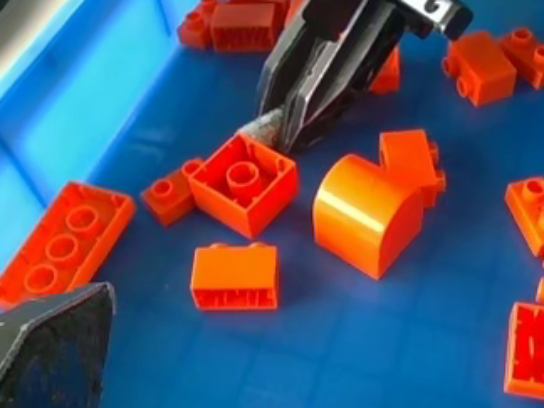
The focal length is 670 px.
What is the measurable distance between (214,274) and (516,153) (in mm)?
131

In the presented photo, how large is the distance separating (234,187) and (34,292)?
0.082 meters

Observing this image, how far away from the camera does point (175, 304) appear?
24.2cm

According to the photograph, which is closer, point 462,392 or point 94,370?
point 94,370

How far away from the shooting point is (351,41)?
0.836 ft

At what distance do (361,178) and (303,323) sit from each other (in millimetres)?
54

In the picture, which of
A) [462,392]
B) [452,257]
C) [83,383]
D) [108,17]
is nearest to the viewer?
[83,383]

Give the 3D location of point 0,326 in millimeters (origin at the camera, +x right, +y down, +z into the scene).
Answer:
(-31, 14, 74)

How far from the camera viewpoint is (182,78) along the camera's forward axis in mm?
319

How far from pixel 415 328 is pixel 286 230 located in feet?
0.207

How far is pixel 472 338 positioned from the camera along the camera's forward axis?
22.0 cm

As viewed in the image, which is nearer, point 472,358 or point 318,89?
point 472,358

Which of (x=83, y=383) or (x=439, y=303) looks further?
(x=439, y=303)

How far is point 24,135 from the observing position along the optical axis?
24.9 cm

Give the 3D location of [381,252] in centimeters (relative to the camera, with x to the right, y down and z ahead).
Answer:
(3.8, 1.7, 22.7)

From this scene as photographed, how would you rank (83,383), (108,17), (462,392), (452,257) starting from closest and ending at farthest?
(83,383) → (462,392) → (452,257) → (108,17)

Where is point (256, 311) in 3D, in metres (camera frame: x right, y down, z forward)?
(-0.006, 0.039, 0.236)

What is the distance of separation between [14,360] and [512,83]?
0.255 m

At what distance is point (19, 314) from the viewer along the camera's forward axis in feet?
0.260

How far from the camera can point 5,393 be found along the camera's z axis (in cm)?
6.5

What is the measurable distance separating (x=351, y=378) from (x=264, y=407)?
0.030 m

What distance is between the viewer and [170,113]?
1.001ft

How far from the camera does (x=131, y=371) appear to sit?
22.7 cm
